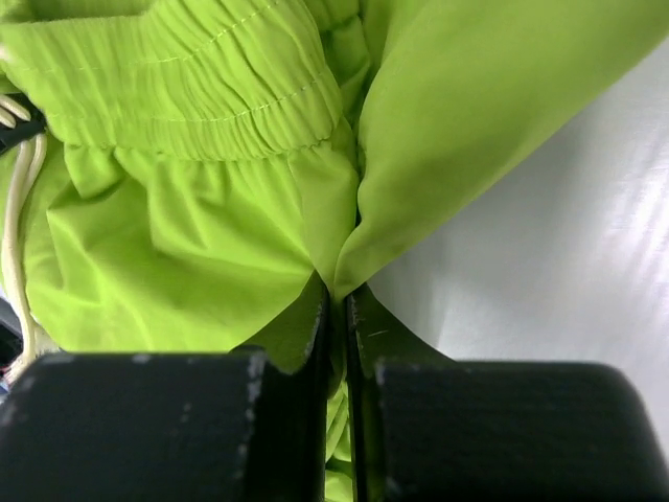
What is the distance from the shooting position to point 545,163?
128mm

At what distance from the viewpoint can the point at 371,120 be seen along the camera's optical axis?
0.16 meters

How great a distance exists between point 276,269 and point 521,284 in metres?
0.10

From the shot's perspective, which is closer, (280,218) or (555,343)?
(555,343)

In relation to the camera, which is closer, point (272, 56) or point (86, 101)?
point (272, 56)

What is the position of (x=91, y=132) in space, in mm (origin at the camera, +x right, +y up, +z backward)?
(-134, 59, -222)

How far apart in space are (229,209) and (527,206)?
0.13 meters

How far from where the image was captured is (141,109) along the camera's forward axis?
7.91 inches

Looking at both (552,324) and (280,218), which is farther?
(280,218)

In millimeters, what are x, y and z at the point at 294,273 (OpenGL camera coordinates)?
(-17, -14, -178)

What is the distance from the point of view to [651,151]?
0.373 feet

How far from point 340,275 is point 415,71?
78mm

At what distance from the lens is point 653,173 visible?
4.52 inches

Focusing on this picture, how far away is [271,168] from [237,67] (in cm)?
4.2

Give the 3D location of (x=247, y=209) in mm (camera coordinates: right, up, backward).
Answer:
(-41, 15, -190)

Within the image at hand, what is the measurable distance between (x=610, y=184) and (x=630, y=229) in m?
0.01

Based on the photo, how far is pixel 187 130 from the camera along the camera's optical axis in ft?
0.63

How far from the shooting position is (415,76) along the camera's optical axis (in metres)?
0.15

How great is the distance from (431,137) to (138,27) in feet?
0.45

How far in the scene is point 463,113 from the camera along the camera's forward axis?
14.4cm

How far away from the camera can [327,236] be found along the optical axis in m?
0.16
